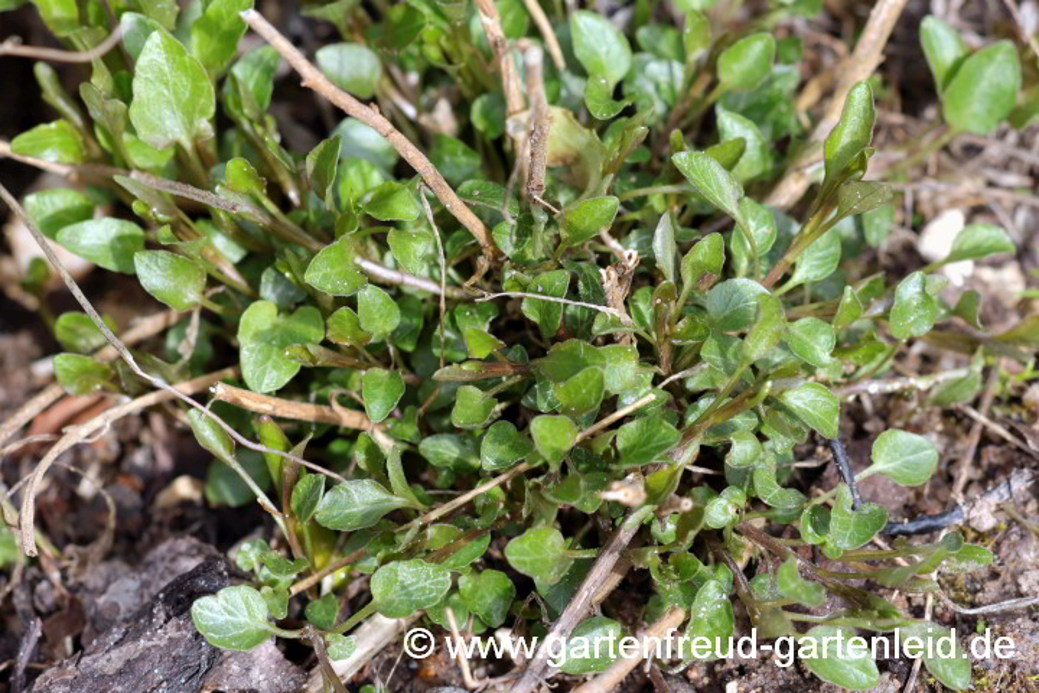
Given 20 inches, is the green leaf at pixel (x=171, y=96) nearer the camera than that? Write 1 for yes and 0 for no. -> 1
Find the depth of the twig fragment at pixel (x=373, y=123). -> 29.2 centimetres
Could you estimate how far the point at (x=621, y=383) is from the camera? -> 29.6 centimetres
